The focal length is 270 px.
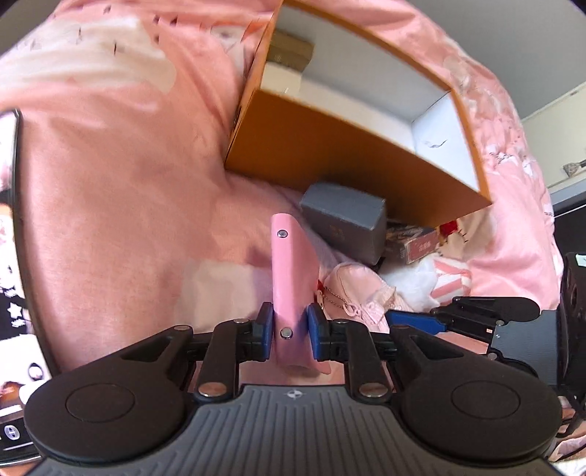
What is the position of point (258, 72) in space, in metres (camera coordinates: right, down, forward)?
(-0.027, -0.131, 0.177)

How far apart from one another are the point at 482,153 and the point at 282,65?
58.4 centimetres

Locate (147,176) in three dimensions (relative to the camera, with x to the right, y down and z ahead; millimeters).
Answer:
(-90, -42, 146)

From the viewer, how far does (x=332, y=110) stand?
13.84 inches

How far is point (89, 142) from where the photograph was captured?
0.11 m

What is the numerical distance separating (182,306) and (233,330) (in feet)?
0.15

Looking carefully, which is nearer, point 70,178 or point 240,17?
point 70,178

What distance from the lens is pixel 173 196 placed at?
0.556 ft

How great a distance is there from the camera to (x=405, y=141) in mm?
403

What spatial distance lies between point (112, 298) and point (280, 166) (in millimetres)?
195

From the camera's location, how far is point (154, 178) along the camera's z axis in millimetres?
154

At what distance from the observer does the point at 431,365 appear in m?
0.07

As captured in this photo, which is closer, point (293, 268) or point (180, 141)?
point (293, 268)

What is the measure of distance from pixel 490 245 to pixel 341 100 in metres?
0.33

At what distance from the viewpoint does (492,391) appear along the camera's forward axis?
0.05 meters

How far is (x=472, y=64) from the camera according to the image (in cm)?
82.5

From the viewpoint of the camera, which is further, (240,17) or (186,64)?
(240,17)

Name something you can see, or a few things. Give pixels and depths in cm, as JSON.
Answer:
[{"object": "pink wallet", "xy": [291, 271], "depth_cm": 15.0}, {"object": "grey box", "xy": [344, 223], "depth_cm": 23.5}, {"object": "orange box", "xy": [351, 147], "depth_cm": 21.3}]
